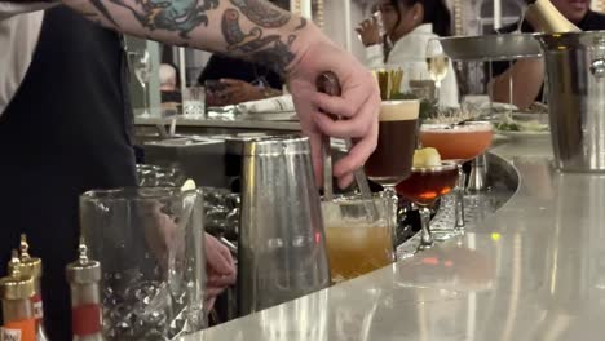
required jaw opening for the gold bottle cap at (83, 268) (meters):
0.03
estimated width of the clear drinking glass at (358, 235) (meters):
0.08
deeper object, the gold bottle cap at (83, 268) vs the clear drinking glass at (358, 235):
clear drinking glass
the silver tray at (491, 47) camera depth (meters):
2.92
